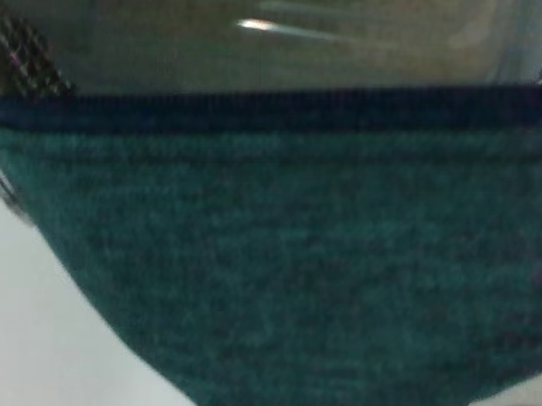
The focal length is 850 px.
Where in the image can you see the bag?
[323, 256]

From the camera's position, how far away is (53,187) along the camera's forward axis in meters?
0.122

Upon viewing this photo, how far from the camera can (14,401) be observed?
0.278 meters

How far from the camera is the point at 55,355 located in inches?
10.71

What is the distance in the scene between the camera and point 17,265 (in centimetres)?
27.5

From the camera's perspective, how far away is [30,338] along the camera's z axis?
275 millimetres

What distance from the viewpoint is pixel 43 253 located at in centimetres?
27.2

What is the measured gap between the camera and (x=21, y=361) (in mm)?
276

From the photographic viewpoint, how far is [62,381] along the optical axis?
0.272 m
